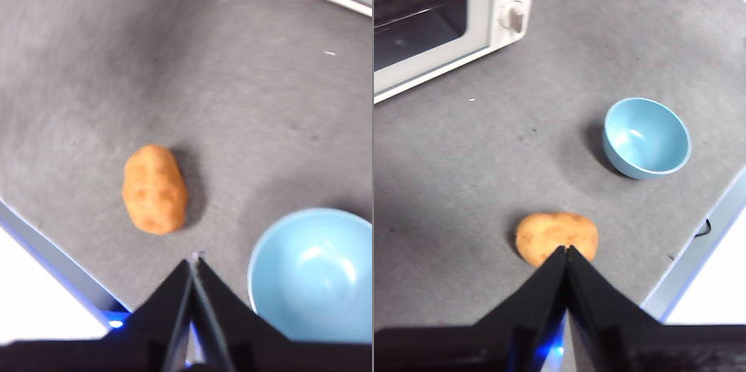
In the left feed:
What is the distance that the fingertips are from the bowl @ (329, 277)? A rough figure will do.
Around 10 inches.

how far is the potato @ (155, 190) away from the gripper tips
A rough figure will do.
Around 9 inches.

